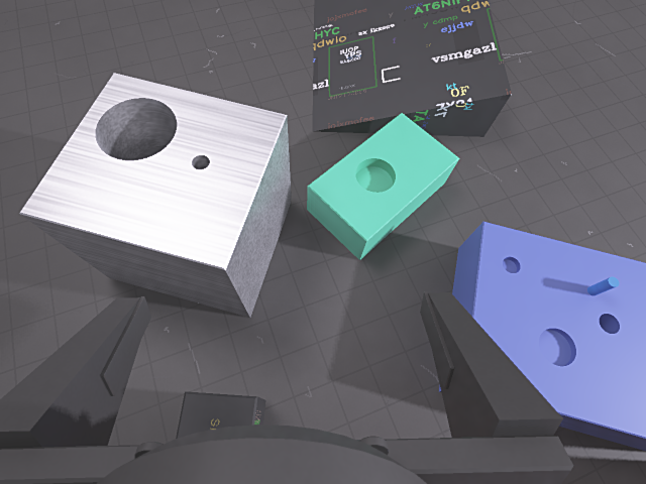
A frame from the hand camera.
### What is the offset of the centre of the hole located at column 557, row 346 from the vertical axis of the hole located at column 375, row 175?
About 4.4 in

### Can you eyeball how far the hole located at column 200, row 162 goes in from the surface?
About 0.3 in

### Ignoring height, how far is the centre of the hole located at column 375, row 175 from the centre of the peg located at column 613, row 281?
About 4.4 in

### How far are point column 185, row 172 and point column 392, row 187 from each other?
About 4.0 in

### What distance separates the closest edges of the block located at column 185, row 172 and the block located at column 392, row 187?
About 0.4 in

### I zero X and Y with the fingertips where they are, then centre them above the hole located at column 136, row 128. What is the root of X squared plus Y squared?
About 3.8 in

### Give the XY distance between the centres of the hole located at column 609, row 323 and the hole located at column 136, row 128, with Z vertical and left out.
About 8.2 in

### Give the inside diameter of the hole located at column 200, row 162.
About 0.3 in

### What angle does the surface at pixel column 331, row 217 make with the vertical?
About 0 degrees

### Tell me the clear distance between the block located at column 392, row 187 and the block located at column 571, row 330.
About 1.3 in

